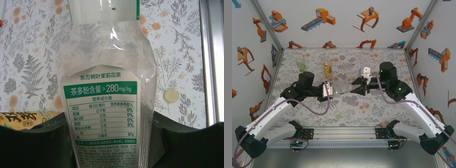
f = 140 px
camera-to-metal frame post located at [212, 52] distance: 31 cm
distance between pixel [89, 101] and the metal frame post located at [212, 52]: 34 cm
further back: pixel [118, 60] or pixel [183, 21]: pixel [183, 21]
